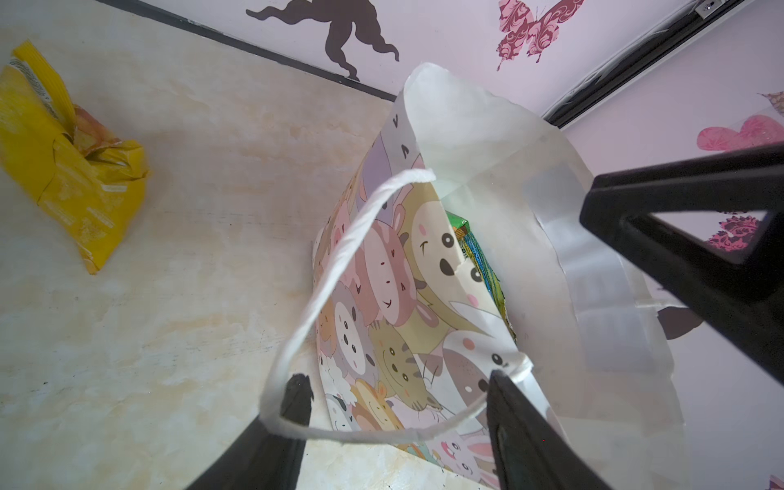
Query: To reach the paper bag at (382, 320), which way would the yellow packet at (80, 170) need to slide across the image, right or left?
Result: right
Query: The paper bag at (382, 320) remains still. In the picture, must the yellow packet at (80, 170) travel down or up to get to it?
Result: down
